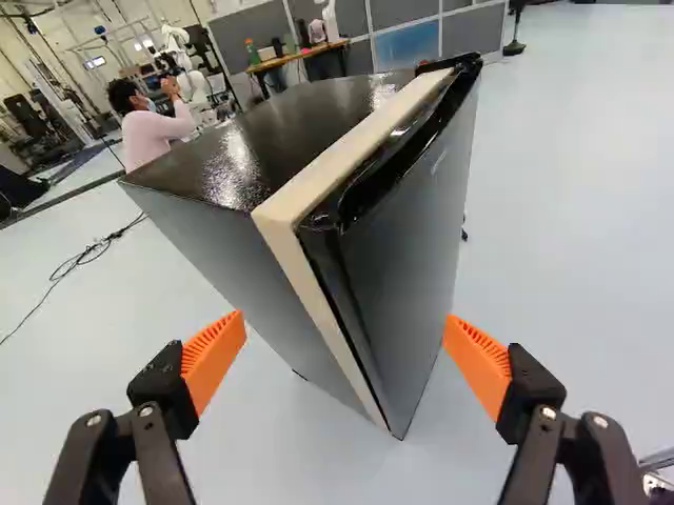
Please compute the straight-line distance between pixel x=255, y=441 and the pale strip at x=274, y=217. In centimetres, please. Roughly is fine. That's roughly 87 centimetres.
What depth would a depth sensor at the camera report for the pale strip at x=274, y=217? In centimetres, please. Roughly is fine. The pale strip at x=274, y=217 sits about 21 centimetres away.
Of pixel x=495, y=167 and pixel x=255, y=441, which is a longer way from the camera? Looks like pixel x=495, y=167.
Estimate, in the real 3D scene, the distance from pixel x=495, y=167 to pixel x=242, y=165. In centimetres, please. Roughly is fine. Around 175 centimetres, point to point.
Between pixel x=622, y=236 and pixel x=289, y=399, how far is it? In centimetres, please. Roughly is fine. roughly 150 centimetres
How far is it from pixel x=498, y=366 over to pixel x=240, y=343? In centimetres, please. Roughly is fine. 16 centimetres or so.
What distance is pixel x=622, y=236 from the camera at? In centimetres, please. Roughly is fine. Its depth is about 103 centimetres.
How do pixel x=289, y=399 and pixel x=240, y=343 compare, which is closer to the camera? The nearer one is pixel x=240, y=343.
